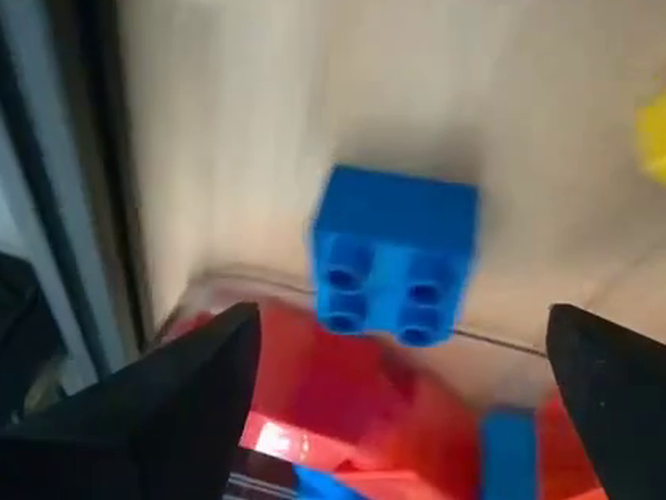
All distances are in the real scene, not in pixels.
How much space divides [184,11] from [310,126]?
0.029 metres

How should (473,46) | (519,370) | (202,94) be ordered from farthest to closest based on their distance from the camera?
1. (519,370)
2. (202,94)
3. (473,46)

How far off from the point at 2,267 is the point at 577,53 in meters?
2.180

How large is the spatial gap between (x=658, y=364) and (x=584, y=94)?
4.4cm

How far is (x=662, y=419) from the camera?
7.1 cm

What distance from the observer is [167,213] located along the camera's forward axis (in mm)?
135

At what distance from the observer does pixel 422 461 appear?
0.489 feet

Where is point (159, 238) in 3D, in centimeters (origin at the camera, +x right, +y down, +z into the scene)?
(-4.8, -0.3, 14.4)

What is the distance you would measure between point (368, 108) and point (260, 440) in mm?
95

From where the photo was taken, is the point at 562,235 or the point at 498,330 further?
the point at 498,330

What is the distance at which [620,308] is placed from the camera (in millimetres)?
122

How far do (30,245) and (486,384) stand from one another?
0.444ft

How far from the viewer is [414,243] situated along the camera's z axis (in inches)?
3.66

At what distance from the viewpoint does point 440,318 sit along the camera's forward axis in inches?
4.15

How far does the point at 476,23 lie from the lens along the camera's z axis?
77 mm

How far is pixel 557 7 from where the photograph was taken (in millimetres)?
72

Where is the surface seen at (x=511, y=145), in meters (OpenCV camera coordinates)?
(0.033, -0.019, 0.093)

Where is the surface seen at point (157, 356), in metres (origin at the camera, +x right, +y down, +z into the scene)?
(-0.027, 0.016, 0.081)

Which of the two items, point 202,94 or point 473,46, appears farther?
point 202,94

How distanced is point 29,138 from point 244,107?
0.040 meters

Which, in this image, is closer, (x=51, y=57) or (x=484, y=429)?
(x=51, y=57)

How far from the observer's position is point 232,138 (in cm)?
10.8

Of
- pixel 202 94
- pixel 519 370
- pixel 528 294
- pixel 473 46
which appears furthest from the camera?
pixel 519 370
